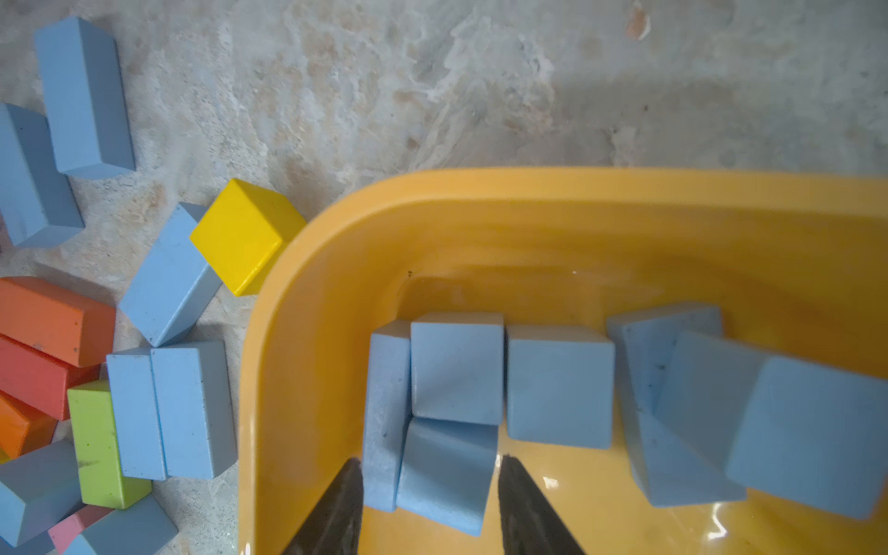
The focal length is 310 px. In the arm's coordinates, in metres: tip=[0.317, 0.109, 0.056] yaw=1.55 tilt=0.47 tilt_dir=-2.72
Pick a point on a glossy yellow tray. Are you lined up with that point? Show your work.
Glossy yellow tray: at (476, 251)
Spot straight below the gripper: (438, 454)
Offset right in the image ≈ 0.010 m
Offset up in the image ≈ 0.064 m
Image right, in the arm's axes = (cos(yaw), sin(yaw)) = (cos(1.55), sin(1.55)) = (0.021, 1.000)
Image up, in the arm's axes = (-sin(yaw), cos(yaw)) = (-1.000, 0.021)
Move = offset right × image right + offset up × image up = 0.010 × (0.021, 1.000) + 0.064 × (-1.000, 0.021) = (-0.064, 0.011) m
New position = tip + move = (0.317, 0.109) + (-0.064, 0.011) = (0.253, 0.120) m
Length of the move = √((-0.064)² + 0.011²) = 0.065 m
Lined up (within 0.02 m)? 0.065 ≥ 0.02, so no
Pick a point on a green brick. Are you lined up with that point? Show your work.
Green brick: at (109, 490)
Spot straight below the gripper: (438, 454)
Offset right in the image ≈ -0.183 m
Offset up in the image ≈ -0.053 m
Image right, in the arm's axes = (cos(yaw), sin(yaw)) = (cos(1.55), sin(1.55)) = (0.021, 1.000)
Image up, in the arm's axes = (-sin(yaw), cos(yaw)) = (-1.000, 0.021)
Move = offset right × image right + offset up × image up = -0.183 × (0.021, 1.000) + (-0.053) × (-1.000, 0.021) = (0.049, -0.184) m
New position = tip + move = (0.317, 0.109) + (0.049, -0.184) = (0.366, -0.075) m
Length of the move = √(0.049² + (-0.184)²) = 0.190 m
Lined up (within 0.02 m)? 0.190 ≥ 0.02, so no
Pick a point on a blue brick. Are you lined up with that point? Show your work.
Blue brick: at (174, 286)
Spot straight below the gripper: (438, 454)
Offset right in the image ≈ -0.129 m
Offset up in the image ≈ 0.050 m
Image right, in the arm's axes = (cos(yaw), sin(yaw)) = (cos(1.55), sin(1.55)) = (0.021, 1.000)
Image up, in the arm's axes = (-sin(yaw), cos(yaw)) = (-1.000, 0.021)
Move = offset right × image right + offset up × image up = -0.129 × (0.021, 1.000) + 0.050 × (-1.000, 0.021) = (-0.053, -0.128) m
New position = tip + move = (0.317, 0.109) + (-0.053, -0.128) = (0.264, -0.019) m
Length of the move = √((-0.053)² + (-0.128)²) = 0.139 m
Lined up (within 0.02 m)? 0.139 ≥ 0.02, so no
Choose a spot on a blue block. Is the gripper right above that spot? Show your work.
Blue block: at (75, 49)
Spot straight below the gripper: (438, 454)
Offset right in the image ≈ -0.173 m
Offset up in the image ≈ 0.150 m
Image right, in the arm's axes = (cos(yaw), sin(yaw)) = (cos(1.55), sin(1.55)) = (0.021, 1.000)
Image up, in the arm's axes = (-sin(yaw), cos(yaw)) = (-1.000, 0.021)
Move = offset right × image right + offset up × image up = -0.173 × (0.021, 1.000) + 0.150 × (-1.000, 0.021) = (-0.154, -0.170) m
New position = tip + move = (0.317, 0.109) + (-0.154, -0.170) = (0.163, -0.061) m
Length of the move = √((-0.154)² + (-0.170)²) = 0.229 m
Lined up (within 0.02 m)? 0.229 ≥ 0.02, so no
